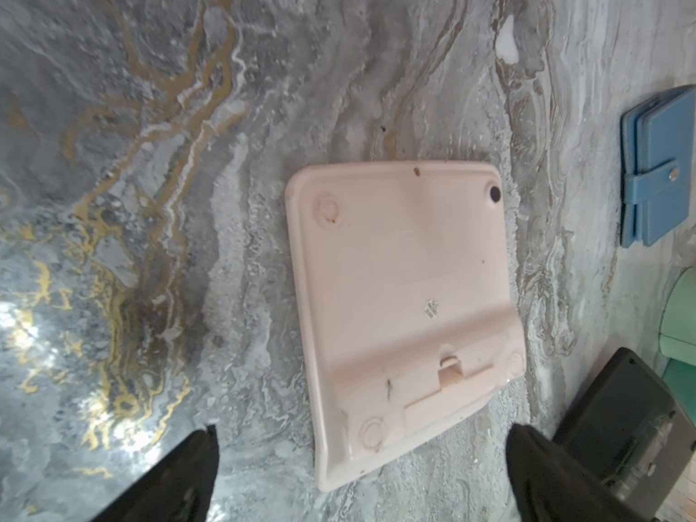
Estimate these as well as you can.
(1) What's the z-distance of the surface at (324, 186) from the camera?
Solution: 0.117 m
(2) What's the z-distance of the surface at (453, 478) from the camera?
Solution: 0.205 m
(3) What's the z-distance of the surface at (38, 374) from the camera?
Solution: 0.099 m
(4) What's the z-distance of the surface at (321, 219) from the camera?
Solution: 0.116 m
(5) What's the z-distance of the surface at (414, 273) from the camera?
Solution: 0.137 m
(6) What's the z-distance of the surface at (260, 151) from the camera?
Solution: 0.115 m
